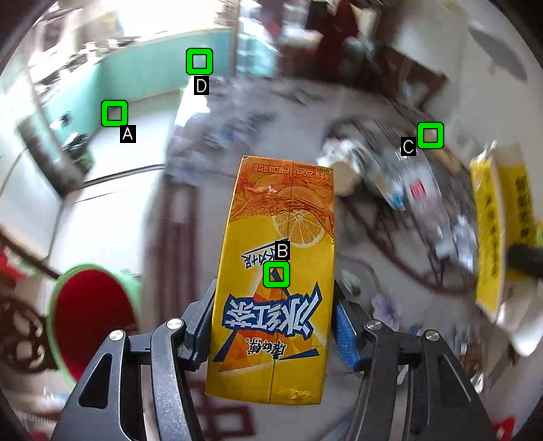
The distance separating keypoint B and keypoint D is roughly 253.6 cm.
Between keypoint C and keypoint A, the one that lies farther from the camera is keypoint A.
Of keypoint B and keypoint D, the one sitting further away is keypoint D.
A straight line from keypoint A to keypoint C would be 280.8 cm long.
